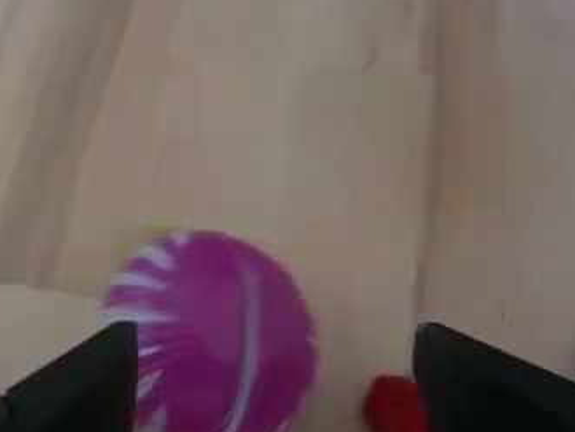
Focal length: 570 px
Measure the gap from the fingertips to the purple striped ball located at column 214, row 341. 0.9 inches away.
